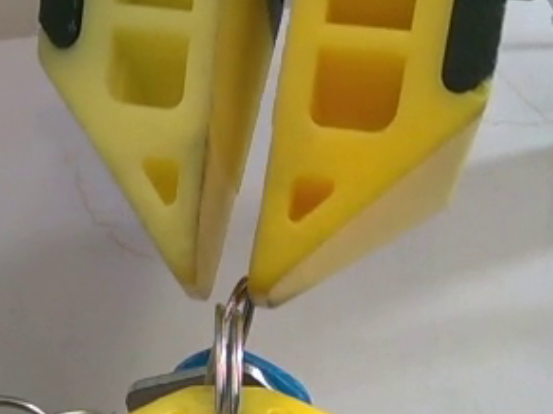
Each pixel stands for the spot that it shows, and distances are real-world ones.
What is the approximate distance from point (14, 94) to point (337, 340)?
13.91 inches

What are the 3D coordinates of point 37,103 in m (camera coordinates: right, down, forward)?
(-0.178, -0.077, 0.539)

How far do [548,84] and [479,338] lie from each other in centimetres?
21.3

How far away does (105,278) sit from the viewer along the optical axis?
375mm

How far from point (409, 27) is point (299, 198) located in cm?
2.7

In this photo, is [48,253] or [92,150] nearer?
[48,253]

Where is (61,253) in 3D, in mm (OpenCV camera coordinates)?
(-115, 25, 396)

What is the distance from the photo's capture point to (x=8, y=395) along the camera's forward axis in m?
0.32

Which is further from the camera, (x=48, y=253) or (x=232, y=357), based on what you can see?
(x=48, y=253)

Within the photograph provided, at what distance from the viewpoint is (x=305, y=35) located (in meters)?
0.09

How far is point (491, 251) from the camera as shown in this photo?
1.166 feet

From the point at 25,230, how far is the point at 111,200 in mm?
51

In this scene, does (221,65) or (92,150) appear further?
(92,150)

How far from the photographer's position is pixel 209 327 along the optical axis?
340mm

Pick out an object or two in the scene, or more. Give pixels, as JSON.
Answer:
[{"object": "keyring", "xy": [232, 354]}]

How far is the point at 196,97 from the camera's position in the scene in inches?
3.78

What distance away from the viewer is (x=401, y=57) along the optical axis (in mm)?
92

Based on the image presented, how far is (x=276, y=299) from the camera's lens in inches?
3.84
